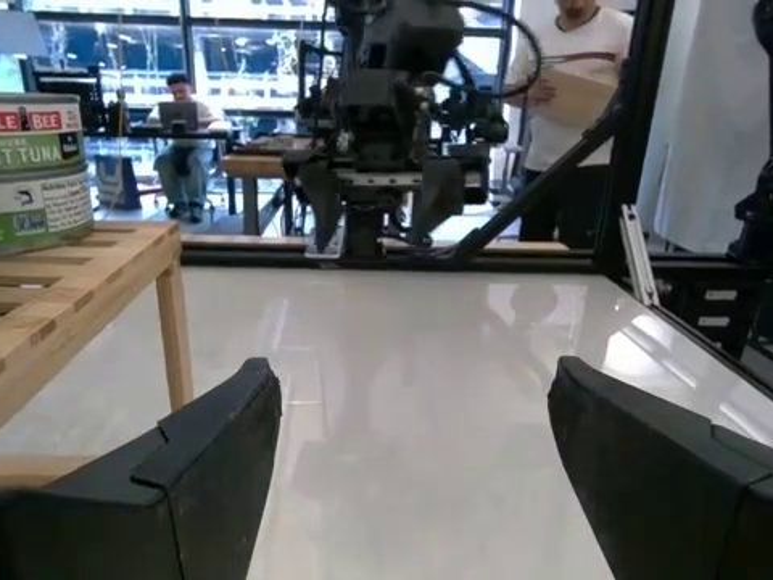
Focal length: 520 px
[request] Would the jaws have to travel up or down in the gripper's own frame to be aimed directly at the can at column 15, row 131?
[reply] Up
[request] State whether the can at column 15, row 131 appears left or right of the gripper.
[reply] Left
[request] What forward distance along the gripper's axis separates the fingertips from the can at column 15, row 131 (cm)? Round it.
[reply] Roughly 15 centimeters
